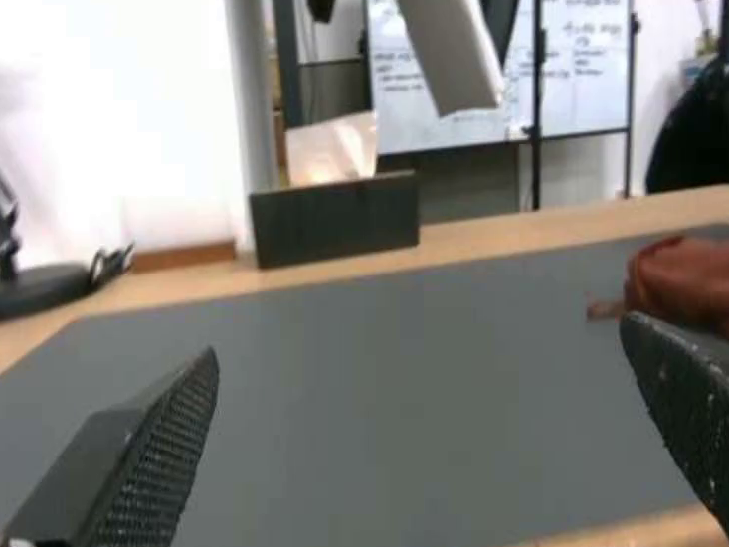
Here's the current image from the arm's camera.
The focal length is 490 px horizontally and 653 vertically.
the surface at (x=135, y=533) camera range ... 7.6 cm
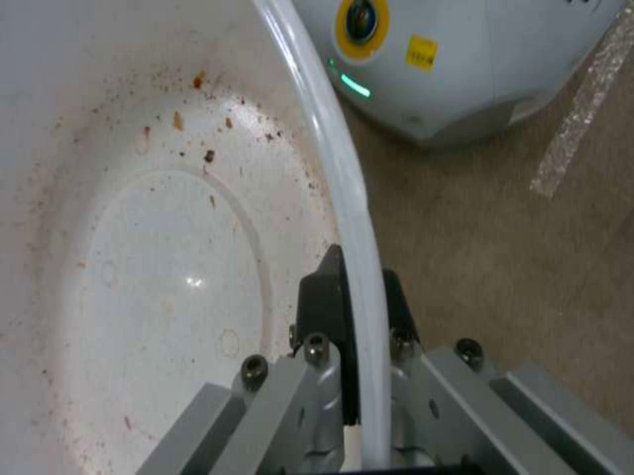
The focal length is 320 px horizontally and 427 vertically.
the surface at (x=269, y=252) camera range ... 18.2 cm
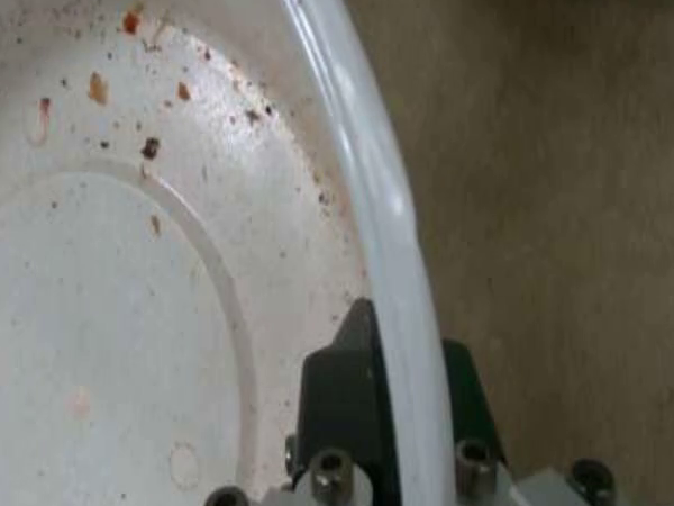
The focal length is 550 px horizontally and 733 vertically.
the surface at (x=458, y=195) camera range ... 72.8 cm
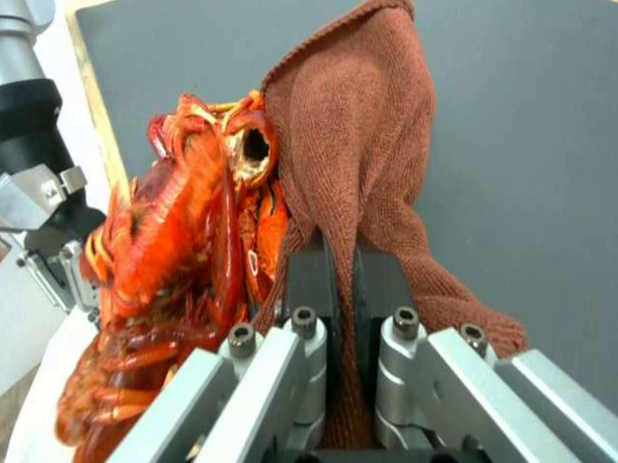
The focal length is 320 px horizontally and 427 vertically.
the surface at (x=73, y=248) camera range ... 23.0 cm
